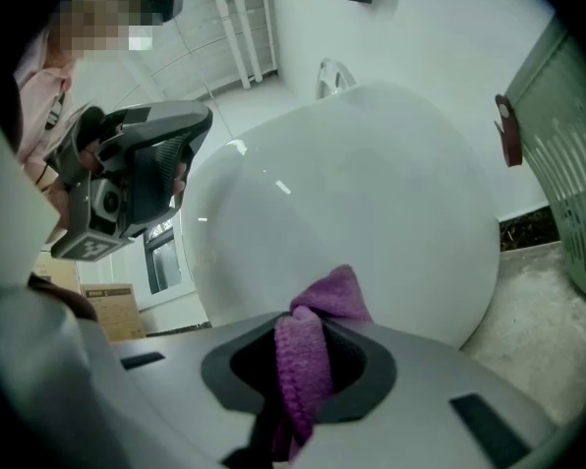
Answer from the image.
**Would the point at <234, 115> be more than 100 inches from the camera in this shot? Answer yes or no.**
No.

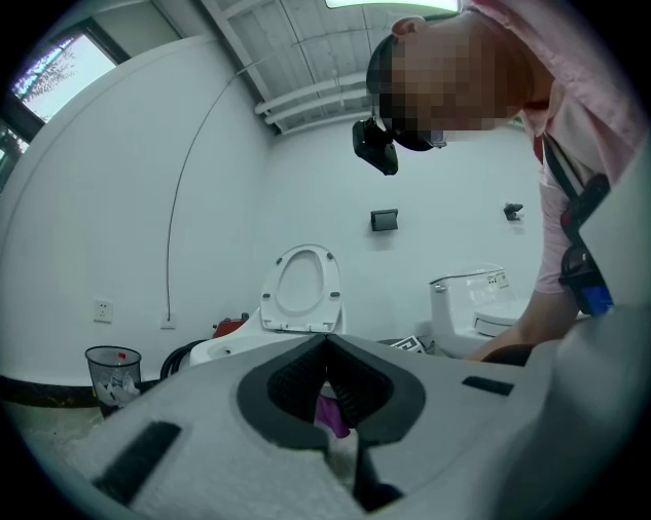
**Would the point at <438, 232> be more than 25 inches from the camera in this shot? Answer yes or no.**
Yes.

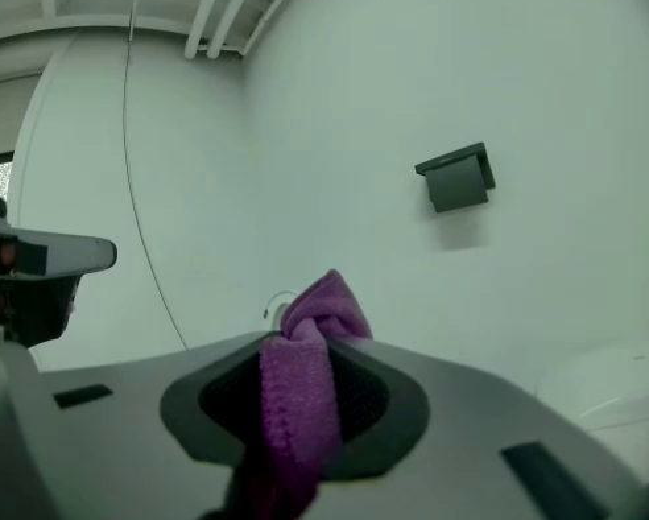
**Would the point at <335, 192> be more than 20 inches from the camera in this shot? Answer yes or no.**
Yes.

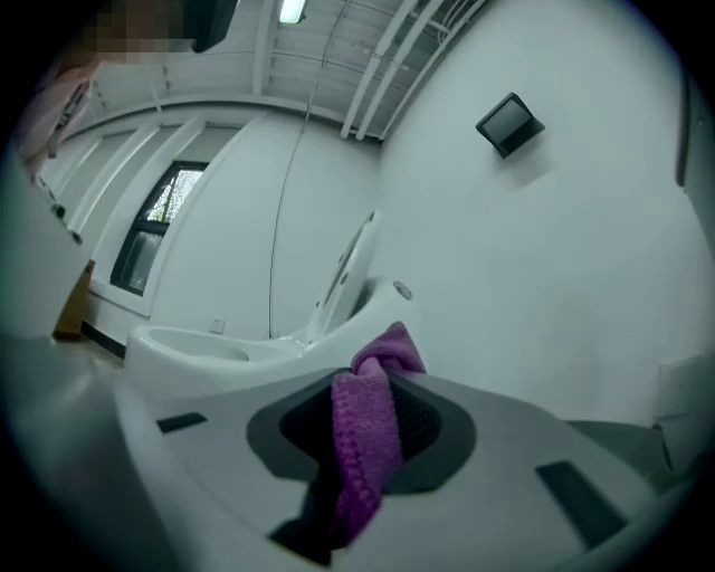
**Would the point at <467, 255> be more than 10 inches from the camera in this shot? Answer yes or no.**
Yes.

